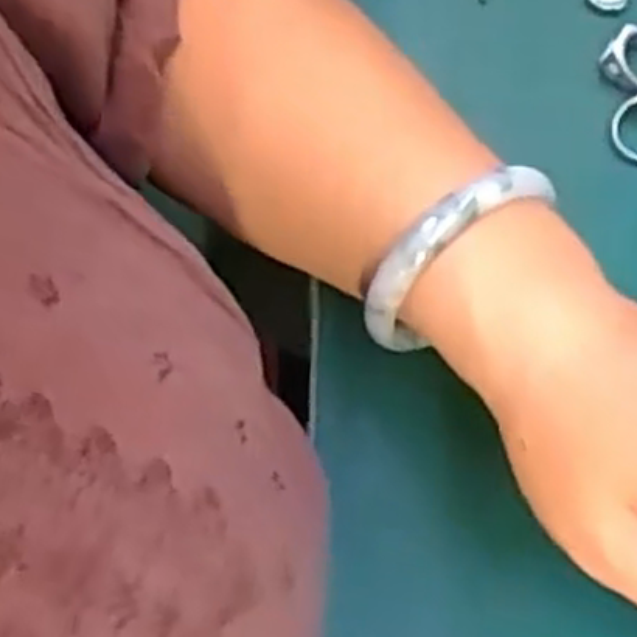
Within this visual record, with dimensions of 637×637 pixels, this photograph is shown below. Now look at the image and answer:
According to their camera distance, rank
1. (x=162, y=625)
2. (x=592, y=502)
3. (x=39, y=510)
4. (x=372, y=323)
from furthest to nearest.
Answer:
1. (x=372, y=323)
2. (x=592, y=502)
3. (x=162, y=625)
4. (x=39, y=510)

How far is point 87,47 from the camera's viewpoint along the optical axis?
30.1 cm

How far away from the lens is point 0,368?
21.7cm

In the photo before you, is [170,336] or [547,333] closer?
[170,336]

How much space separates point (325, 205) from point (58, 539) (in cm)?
15.0

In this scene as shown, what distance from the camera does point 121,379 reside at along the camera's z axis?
0.240 meters

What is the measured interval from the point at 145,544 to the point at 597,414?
0.110 m

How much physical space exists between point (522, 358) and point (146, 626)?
114mm

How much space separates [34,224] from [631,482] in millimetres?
148

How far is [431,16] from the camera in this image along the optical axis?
0.415 metres

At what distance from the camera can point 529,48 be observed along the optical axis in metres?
0.407

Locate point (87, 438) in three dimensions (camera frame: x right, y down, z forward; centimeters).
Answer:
(-4.5, 2.3, 22.7)

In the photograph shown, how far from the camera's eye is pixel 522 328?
0.290 meters

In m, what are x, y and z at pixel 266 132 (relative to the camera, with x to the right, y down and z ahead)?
(-0.016, -0.056, 0.337)

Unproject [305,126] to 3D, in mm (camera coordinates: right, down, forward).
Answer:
(-4, -57, 336)

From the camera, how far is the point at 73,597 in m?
0.221

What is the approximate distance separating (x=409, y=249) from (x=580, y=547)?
0.089 m

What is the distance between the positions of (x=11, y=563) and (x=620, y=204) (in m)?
0.253

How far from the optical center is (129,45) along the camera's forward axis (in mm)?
317

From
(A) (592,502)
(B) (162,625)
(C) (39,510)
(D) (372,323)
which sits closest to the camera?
(C) (39,510)

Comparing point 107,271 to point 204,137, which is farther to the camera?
point 204,137

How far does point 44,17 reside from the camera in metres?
0.284

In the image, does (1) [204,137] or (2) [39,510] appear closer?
(2) [39,510]
